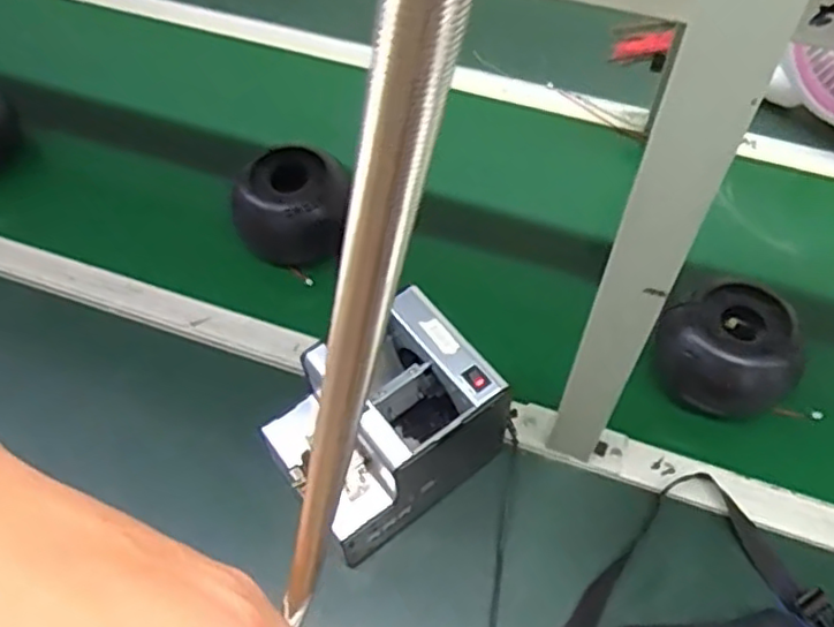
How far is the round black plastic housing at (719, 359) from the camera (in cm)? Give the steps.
Edge pixels: (652, 353), (805, 353)
Real span ≈ 14.6 cm
Span in pixels = 805 − 652 = 153 px
Focal length ≈ 750 px
Depth = focal length × real span ÷ span in pixels = 750 × 14.6 ÷ 153 = 71.6 cm
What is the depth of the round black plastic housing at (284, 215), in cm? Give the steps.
Edge pixels: (290, 145), (290, 268)
Real span ≈ 13.8 cm
Span in pixels = 268 − 145 = 123 px
Depth = focal length × real span ÷ span in pixels = 750 × 13.8 ÷ 123 = 84.1 cm
